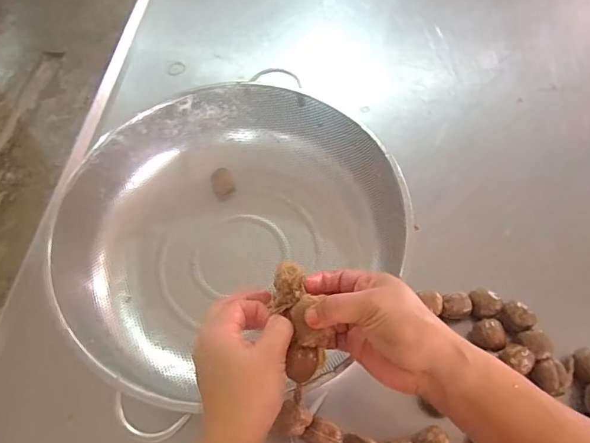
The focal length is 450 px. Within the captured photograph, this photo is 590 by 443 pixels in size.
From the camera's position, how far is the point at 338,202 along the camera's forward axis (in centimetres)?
57.7

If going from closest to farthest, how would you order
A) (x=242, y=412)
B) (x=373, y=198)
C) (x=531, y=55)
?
1. (x=242, y=412)
2. (x=373, y=198)
3. (x=531, y=55)

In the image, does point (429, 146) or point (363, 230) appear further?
point (429, 146)

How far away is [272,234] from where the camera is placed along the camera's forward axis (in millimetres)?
603

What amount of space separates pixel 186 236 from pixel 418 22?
0.580 meters

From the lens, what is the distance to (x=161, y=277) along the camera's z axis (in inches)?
22.41

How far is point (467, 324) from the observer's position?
1.768 feet

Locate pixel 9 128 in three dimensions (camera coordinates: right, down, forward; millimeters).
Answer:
(-1160, -377, 1784)

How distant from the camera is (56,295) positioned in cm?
44.7

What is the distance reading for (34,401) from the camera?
0.503 m

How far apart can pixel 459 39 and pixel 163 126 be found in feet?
1.756

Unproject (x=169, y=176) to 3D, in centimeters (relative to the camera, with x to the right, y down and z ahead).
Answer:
(-17.9, -6.4, 63.2)

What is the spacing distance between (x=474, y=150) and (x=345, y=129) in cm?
22.6

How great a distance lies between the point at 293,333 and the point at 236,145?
37.0 centimetres

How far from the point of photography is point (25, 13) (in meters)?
2.160

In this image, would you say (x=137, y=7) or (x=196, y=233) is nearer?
(x=196, y=233)

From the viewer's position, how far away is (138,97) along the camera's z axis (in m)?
0.740

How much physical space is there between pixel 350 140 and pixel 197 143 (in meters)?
0.229

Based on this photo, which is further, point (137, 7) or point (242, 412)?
point (137, 7)

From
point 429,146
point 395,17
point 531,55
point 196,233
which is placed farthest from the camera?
point 395,17

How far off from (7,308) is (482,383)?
21.20 inches

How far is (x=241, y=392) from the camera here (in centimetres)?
31.2

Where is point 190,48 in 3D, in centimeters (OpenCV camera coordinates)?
(-18.9, -31.1, 80.3)
